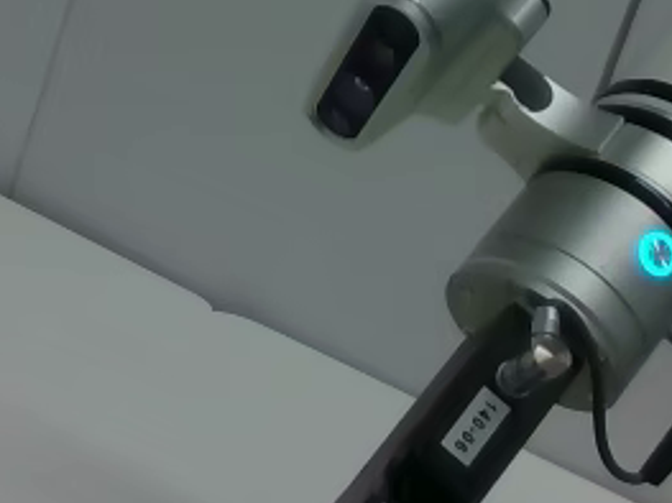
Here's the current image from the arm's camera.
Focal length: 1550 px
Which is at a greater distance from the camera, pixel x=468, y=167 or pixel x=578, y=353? pixel x=468, y=167
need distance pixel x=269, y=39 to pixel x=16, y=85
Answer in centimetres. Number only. 20.8
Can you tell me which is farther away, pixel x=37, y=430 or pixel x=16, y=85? pixel x=16, y=85
